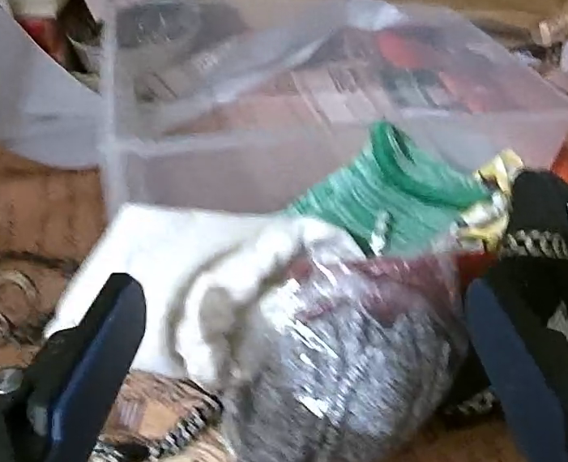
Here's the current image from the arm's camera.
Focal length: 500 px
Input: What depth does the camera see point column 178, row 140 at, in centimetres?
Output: 18.0cm.
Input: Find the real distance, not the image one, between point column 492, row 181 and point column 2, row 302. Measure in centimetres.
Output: 22.4cm.
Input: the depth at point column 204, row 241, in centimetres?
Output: 16.4cm.
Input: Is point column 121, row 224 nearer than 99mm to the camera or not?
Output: No.
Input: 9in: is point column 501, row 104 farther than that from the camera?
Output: Yes.
